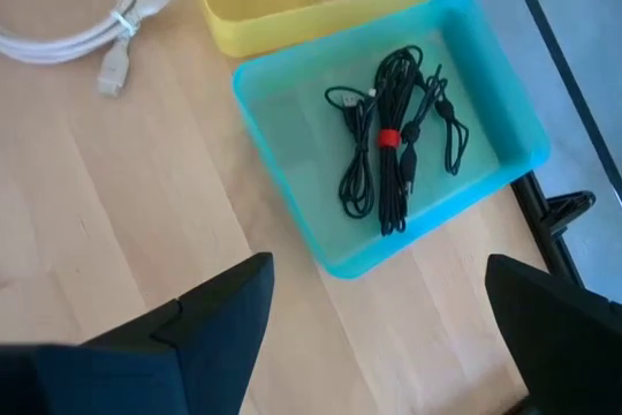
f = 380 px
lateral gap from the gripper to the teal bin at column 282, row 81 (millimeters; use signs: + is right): -71
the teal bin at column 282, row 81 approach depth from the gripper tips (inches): 10.2
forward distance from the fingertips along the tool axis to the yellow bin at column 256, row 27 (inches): 9.3
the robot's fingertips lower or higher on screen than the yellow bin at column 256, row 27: lower
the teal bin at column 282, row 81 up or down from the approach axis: up
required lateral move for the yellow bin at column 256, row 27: left
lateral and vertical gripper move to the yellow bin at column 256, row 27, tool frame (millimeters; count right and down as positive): -86, -86
